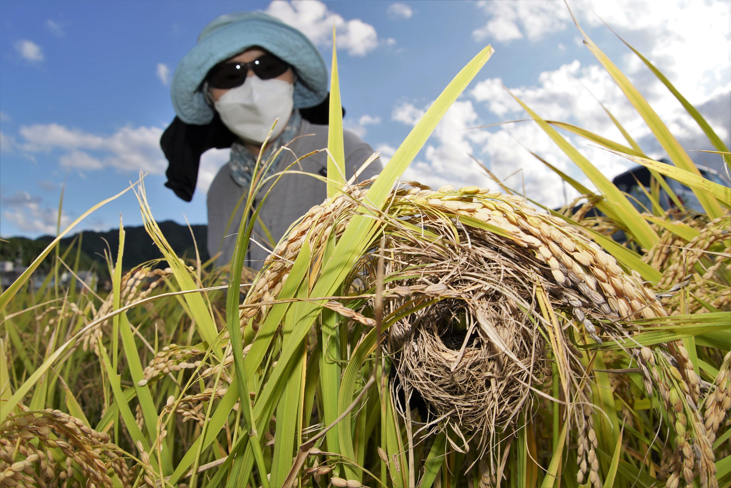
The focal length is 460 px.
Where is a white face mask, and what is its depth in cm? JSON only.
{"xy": [256, 107], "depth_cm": 81.1}
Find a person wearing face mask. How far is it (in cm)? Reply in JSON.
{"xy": [243, 118], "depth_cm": 82.6}
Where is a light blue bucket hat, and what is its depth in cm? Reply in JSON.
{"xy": [236, 42], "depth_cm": 79.8}
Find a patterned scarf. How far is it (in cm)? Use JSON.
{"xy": [249, 159], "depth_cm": 89.1}
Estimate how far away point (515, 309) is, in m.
0.282
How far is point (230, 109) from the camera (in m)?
0.819
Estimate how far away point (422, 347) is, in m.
0.288
